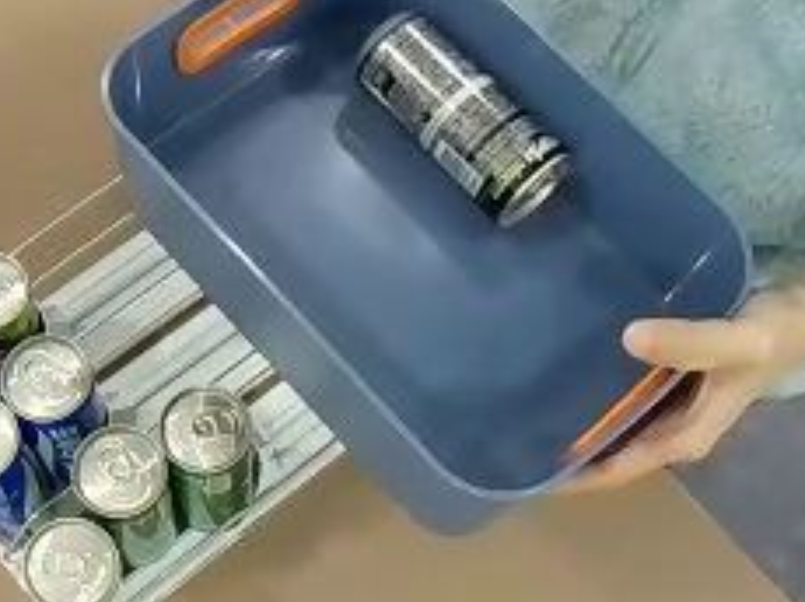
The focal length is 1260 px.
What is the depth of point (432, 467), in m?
0.519
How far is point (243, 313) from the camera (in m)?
0.584
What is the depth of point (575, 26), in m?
0.757
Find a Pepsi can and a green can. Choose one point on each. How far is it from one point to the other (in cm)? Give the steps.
Pepsi can: at (50, 386), depth ≈ 66.6 cm
Green can: at (204, 421), depth ≈ 67.3 cm
Difference in the image plane ≈ 8.8 cm
Depth difference = 67.3 - 66.6 = 0.7 cm
Total distance = sqrt(difference in the image plane^2 + depth difference^2) = sqrt(8.8^2 + 0.7^2) = 8.8 cm
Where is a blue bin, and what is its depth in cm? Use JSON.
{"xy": [446, 334], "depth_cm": 62.1}
